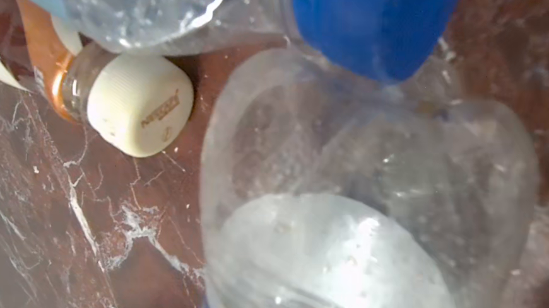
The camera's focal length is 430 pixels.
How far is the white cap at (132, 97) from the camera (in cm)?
13.8
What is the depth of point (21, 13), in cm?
13.7
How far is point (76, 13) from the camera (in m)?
0.087
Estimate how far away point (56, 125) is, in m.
0.233
